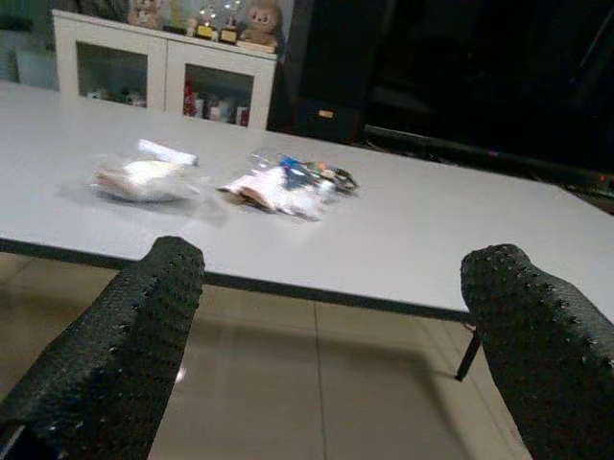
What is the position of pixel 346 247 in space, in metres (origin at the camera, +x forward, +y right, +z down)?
(0.480, 0.051, 0.028)

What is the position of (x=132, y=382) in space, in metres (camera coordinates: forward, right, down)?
(0.065, -0.029, 0.027)

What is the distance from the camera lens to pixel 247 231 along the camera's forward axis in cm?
47.1

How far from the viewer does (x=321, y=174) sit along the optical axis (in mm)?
661

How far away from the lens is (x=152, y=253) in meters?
0.09

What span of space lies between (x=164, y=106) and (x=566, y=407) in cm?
146.9

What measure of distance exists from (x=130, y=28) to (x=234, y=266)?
3.972 feet

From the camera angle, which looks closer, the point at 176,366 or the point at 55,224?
the point at 176,366

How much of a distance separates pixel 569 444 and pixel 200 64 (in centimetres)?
142.2

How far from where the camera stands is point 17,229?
37.8 centimetres

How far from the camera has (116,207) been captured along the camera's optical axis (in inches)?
18.17

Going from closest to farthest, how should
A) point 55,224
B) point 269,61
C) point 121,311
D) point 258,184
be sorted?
point 121,311 → point 55,224 → point 258,184 → point 269,61

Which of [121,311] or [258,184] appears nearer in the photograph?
[121,311]

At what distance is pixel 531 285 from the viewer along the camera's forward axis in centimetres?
7.8

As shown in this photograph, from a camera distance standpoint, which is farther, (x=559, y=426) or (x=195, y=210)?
(x=195, y=210)

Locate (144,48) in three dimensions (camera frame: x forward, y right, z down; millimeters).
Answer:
(1276, -530, -583)

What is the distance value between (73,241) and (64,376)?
0.38 meters

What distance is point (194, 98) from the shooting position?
1.40m

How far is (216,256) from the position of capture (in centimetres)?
40.6

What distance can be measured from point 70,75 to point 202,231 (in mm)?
1201

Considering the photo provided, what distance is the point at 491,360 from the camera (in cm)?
8.9

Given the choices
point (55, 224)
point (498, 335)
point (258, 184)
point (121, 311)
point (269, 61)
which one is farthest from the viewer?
point (269, 61)
